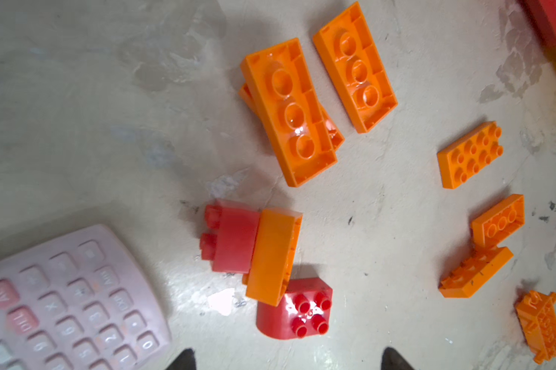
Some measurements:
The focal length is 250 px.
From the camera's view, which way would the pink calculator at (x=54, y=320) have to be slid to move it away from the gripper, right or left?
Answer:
Left
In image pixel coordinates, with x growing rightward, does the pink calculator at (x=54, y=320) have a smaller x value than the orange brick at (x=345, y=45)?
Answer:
Yes
